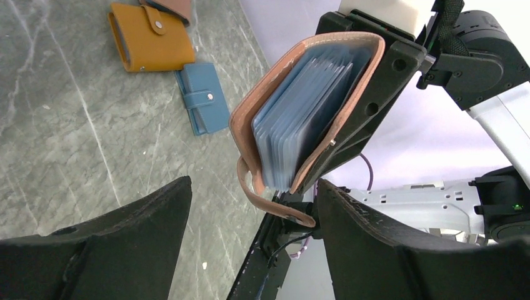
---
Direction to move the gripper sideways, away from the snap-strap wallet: right.
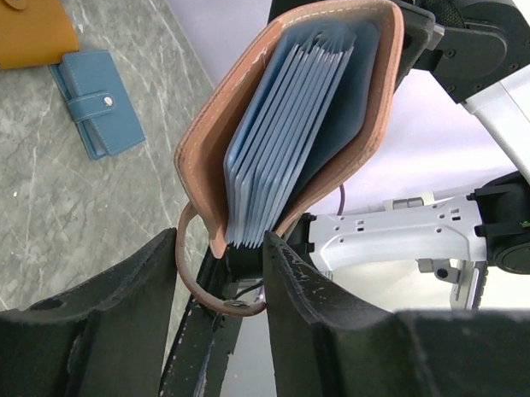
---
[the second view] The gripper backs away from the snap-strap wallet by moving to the right.
